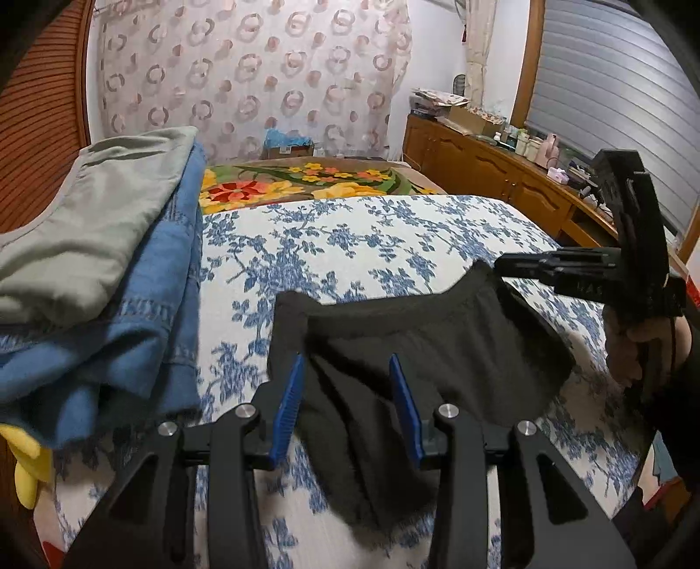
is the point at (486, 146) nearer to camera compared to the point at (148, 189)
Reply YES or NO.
NO

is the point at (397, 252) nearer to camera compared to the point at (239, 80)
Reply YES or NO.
YES

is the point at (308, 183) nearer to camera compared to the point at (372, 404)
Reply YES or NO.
NO

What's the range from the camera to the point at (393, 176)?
120.4 cm

